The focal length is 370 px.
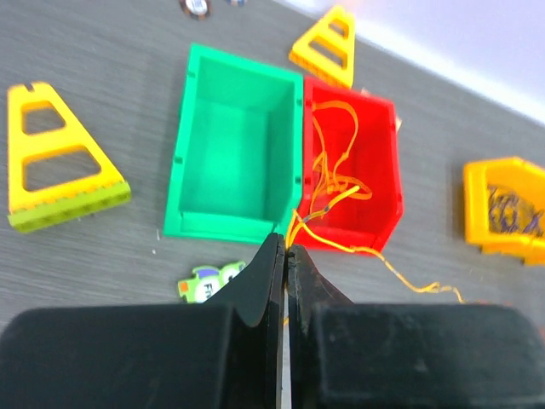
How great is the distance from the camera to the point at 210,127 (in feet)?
1.402

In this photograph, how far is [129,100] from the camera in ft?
1.334

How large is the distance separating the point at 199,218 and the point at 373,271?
22.9cm

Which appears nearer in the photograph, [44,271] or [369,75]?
[44,271]

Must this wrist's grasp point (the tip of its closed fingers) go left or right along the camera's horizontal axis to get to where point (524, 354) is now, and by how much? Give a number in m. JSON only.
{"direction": "right", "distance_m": 0.016}

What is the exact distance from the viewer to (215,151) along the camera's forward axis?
1.384ft

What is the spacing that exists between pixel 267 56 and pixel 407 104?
229mm

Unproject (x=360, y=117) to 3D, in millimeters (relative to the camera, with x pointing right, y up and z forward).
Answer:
(108, 107, 446)

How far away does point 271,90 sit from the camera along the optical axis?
0.410m

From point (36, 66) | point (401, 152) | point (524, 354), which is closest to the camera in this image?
point (524, 354)

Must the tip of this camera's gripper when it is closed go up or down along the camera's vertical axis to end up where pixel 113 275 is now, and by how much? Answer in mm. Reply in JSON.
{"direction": "down", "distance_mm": 48}

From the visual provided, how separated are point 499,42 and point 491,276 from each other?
0.362 m

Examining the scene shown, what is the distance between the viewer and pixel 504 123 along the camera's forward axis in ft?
2.070

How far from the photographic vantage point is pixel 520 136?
0.636 metres

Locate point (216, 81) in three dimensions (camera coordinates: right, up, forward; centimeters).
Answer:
(-5.9, 13.1, 39.7)

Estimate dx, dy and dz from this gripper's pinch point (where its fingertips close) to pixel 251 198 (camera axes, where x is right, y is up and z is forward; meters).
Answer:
(-0.029, 0.025, 0.270)

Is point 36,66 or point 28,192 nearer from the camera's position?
point 28,192

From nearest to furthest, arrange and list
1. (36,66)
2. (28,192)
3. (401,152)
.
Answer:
(28,192) < (36,66) < (401,152)

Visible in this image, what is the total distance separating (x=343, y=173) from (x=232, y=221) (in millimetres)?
184

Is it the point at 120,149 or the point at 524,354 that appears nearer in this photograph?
the point at 524,354

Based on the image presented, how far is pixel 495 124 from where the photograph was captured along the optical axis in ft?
2.035

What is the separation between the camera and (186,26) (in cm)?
45.9

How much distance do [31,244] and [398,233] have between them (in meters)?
0.408

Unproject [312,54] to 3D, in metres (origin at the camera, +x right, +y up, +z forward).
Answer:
(0.055, 0.202, 0.494)

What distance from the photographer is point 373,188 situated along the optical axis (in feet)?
1.425

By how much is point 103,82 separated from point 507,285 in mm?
596

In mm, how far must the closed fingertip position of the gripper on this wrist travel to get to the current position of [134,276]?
255
